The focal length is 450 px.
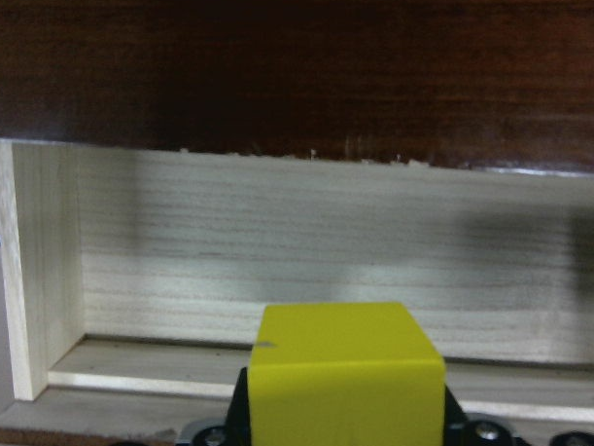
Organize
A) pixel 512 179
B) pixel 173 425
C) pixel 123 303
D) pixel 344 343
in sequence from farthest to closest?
pixel 123 303 → pixel 512 179 → pixel 173 425 → pixel 344 343

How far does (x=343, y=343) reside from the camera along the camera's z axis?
124 millimetres

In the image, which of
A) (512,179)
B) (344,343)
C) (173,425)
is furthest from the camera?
(512,179)

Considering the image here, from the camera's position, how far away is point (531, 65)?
0.419 feet

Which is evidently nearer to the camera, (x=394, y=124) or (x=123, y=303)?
(x=394, y=124)

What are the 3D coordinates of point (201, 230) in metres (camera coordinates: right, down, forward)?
(-0.050, 0.004, 0.237)

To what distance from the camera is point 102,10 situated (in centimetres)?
13.9

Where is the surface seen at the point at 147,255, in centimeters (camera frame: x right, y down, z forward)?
(-8.0, 1.7, 24.0)

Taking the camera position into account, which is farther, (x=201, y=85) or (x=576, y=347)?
(x=576, y=347)

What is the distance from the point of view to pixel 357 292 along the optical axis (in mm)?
237

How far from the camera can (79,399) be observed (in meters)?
0.210

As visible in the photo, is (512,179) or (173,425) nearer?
(173,425)

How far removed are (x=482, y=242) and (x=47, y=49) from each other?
0.205m

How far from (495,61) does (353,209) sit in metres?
0.114

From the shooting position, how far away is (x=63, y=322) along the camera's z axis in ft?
0.758

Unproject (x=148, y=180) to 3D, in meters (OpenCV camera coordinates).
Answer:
(-0.077, -0.022, 0.234)

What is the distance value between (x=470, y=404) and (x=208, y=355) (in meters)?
0.130

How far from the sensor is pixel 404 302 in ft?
0.775

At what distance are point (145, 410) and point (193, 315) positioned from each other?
6.0 cm

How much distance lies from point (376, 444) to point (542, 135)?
3.86 inches

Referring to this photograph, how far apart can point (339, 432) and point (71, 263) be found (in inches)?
7.09

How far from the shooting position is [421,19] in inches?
5.08

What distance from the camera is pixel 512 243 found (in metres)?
0.229
